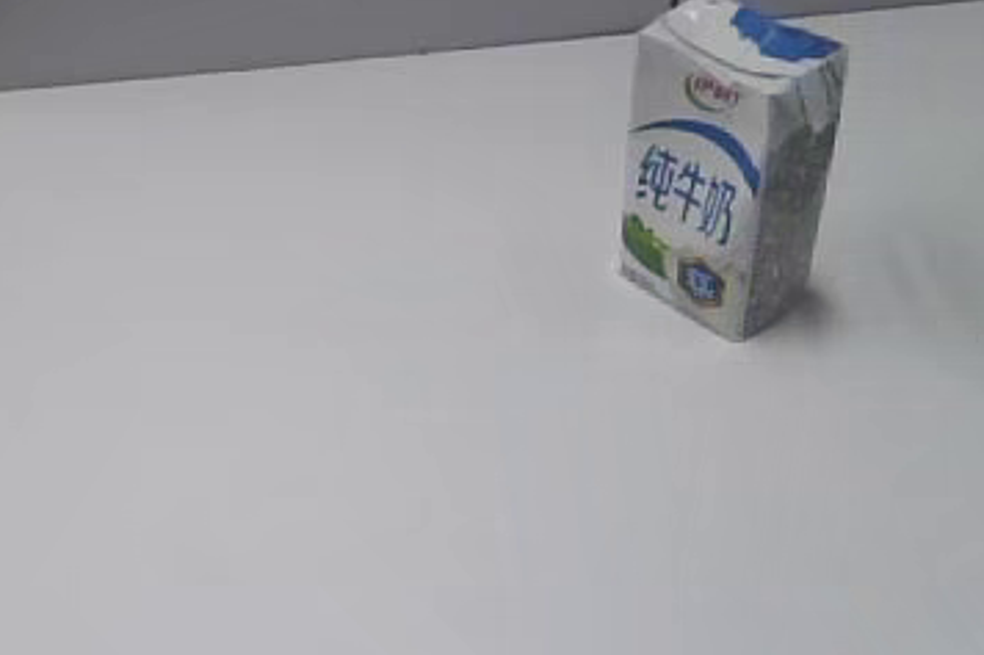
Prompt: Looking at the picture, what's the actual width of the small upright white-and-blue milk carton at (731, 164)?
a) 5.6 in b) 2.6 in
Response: b

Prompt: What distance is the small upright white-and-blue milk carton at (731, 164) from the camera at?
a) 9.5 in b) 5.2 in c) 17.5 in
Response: c

